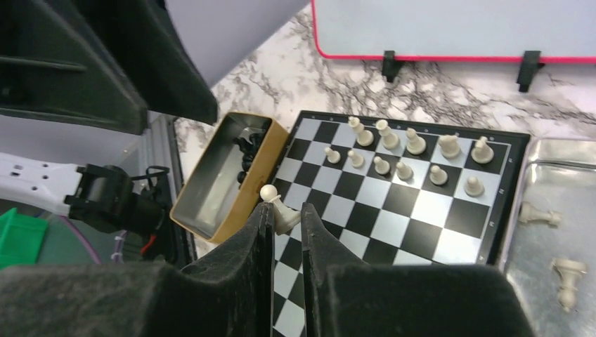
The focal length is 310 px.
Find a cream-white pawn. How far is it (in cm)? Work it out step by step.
Position in the image: (286, 215)
Endpoints: (271, 184), (290, 229)
Apparent size = sqrt((290 - 271)^2 + (229 - 184)^2) = 49 px
Real size ≈ 2.4 cm
Depth = focal length * real size / apparent size = 310 * 2.4 / 49 = 15.2 cm
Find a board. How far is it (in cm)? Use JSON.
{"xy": [404, 222], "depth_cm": 30.5}
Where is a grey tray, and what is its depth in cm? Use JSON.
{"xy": [557, 178], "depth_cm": 26.5}
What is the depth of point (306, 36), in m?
0.56
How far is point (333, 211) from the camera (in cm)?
35.1
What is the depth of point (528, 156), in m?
0.28
